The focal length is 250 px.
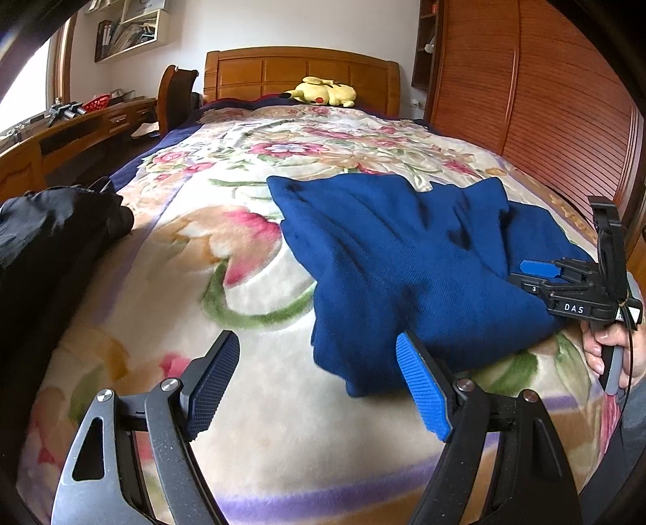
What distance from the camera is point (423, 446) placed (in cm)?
10.3

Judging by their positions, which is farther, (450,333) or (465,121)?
(465,121)

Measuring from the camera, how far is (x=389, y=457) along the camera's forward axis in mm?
98

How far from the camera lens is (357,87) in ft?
4.671

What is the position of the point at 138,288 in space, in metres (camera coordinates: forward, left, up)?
(0.188, 0.166, -0.016)

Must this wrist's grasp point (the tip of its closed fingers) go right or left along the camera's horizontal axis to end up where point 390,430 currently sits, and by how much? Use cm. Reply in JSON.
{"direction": "right", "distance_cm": 4.0}

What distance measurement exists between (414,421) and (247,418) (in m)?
0.093

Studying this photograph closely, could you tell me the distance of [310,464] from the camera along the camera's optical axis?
0.094 meters

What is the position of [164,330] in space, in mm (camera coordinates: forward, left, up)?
(156, 114, -44)

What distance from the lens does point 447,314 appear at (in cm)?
14.0

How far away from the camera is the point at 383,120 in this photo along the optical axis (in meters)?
1.333

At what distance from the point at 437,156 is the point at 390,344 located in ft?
2.639

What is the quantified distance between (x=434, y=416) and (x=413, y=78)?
2.247 m

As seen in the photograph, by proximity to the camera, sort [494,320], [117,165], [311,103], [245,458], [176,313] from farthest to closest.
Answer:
[311,103] > [117,165] > [176,313] > [494,320] > [245,458]

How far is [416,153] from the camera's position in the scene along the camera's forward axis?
677mm

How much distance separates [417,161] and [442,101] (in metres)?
1.150

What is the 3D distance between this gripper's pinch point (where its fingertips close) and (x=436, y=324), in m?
0.072

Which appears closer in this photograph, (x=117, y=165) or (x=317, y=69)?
(x=117, y=165)

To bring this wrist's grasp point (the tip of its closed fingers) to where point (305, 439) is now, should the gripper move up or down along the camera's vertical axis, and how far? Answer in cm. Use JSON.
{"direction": "down", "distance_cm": 5.1}

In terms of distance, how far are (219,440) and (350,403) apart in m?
0.075

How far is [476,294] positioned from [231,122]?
115.8 cm

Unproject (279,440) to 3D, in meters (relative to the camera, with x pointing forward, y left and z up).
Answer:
(0.104, 0.019, -0.085)

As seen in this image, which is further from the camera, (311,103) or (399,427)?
(311,103)

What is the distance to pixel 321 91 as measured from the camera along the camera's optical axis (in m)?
1.246

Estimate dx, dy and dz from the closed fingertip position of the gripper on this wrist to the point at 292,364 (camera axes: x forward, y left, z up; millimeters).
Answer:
(20, 15, -24)

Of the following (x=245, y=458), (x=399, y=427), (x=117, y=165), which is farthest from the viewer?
(x=117, y=165)

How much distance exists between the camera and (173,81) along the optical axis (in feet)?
2.339
